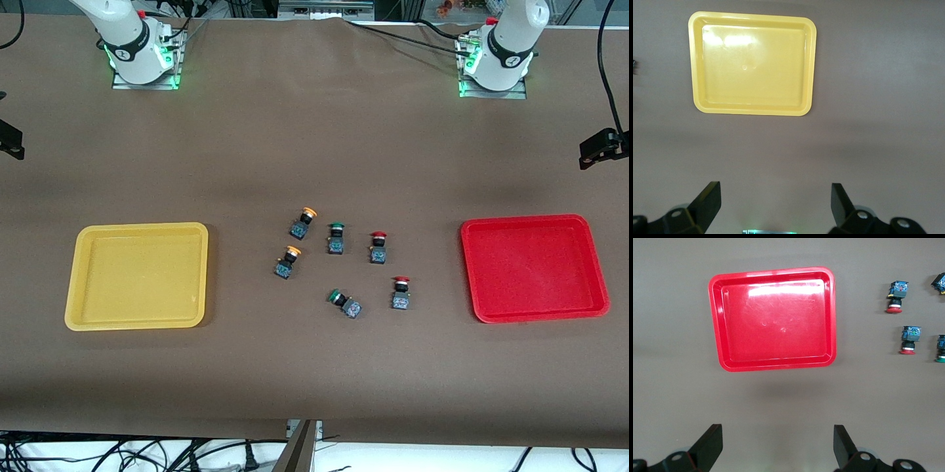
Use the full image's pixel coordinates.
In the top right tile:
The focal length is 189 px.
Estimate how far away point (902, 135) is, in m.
0.610
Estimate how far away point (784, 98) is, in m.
0.568
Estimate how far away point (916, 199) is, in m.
0.667
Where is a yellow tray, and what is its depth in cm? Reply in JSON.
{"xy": [752, 63], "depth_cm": 54.0}
